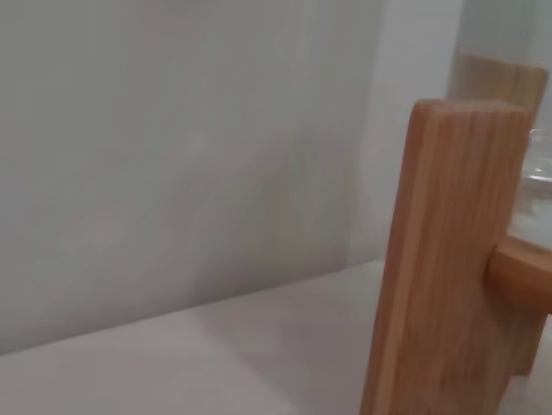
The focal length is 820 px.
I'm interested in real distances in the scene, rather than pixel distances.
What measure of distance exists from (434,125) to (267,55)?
19.4 cm

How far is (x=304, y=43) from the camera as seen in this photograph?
1.353ft

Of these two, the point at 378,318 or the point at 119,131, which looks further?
the point at 119,131

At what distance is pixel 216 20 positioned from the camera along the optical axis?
0.370 metres

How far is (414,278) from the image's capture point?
22.9 cm

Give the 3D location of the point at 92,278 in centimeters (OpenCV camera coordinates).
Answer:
(-8.4, 3.2, 37.4)

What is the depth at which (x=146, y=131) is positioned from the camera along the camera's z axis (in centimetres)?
36.6

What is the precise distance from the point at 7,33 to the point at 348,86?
0.644 feet

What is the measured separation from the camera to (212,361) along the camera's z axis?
359 millimetres

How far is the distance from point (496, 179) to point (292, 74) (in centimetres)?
20.1

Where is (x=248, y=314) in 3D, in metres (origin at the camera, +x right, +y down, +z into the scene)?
(-0.014, 0.053, 0.406)

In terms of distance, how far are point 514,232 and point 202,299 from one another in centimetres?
21.5

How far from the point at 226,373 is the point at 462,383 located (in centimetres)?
12.9

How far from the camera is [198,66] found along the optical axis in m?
0.372

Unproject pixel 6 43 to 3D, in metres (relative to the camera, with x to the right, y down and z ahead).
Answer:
(-0.100, -0.061, 0.309)

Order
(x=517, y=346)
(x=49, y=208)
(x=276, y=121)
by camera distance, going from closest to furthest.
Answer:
(x=517, y=346) → (x=49, y=208) → (x=276, y=121)

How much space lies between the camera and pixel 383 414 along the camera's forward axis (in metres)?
0.241

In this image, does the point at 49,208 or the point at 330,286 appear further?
the point at 330,286

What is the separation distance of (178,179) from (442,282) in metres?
0.184

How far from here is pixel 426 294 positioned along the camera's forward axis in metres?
0.232

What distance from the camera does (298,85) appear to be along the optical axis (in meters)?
0.420

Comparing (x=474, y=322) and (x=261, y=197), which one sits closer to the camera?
(x=474, y=322)

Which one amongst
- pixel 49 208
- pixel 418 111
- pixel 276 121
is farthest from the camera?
pixel 276 121
